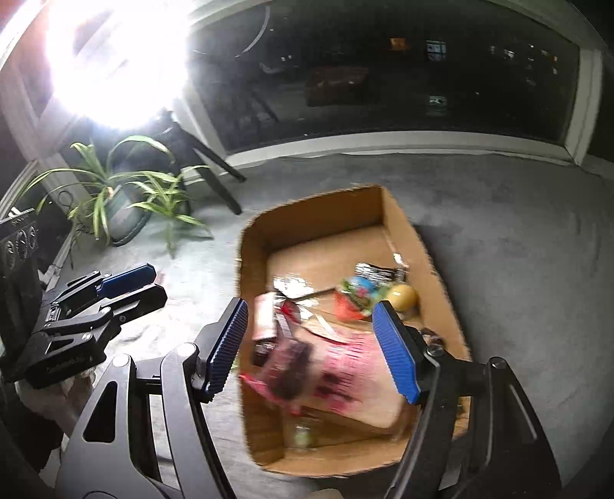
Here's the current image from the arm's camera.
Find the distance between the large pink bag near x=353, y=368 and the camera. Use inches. Estimated at 6.4 in.
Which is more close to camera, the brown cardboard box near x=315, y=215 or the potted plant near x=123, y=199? The brown cardboard box is in front.
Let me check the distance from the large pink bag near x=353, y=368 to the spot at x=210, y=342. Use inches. That's roughly 4.9 in.
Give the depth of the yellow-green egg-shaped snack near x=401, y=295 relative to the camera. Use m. Estimated at 0.211 m.
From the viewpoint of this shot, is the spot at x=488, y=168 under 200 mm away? no
